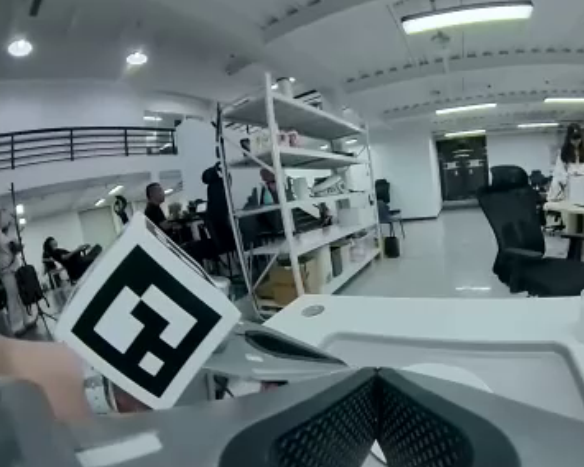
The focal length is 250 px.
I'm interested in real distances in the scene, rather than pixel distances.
The distance from the spot at (178, 305) to the spot at (175, 388) is 4 centimeters.
In this photo, of the spot at (545, 160) and the spot at (420, 51), the one closer to the camera is the spot at (420, 51).
In camera coordinates, the spot at (558, 119) has a depth of 272 centimeters.
